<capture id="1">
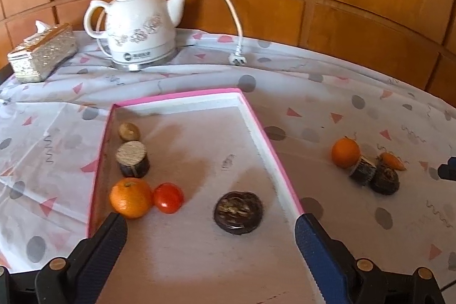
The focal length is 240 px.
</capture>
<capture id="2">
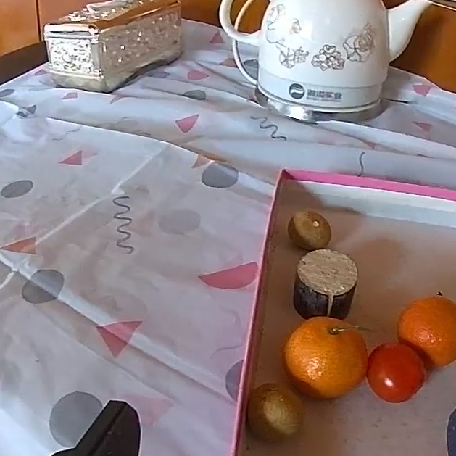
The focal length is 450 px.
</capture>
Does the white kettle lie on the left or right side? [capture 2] Right
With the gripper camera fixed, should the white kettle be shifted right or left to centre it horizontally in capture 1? Right
